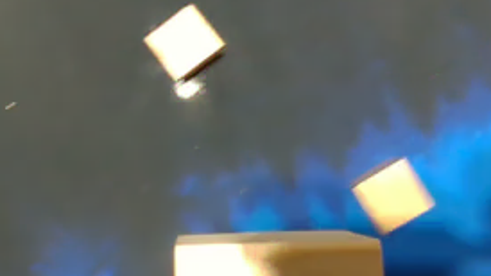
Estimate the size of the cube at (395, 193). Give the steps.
Real size: about 3.2 cm
Opposite edges: (366, 211), (418, 179)
Apparent size = sqrt((418 - 366)^2 + (211 - 179)^2) = 61 px
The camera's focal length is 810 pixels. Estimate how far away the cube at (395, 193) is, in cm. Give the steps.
Depth = focal length * real size / apparent size = 810 * 3.2 / 61 = 42.5 cm
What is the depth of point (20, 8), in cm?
48.5
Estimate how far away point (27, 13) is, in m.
0.485
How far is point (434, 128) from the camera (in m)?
0.462
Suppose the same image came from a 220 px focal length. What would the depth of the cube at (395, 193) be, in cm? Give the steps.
Depth = focal length * real size / apparent size = 220 * 3.2 / 61 = 11.5 cm
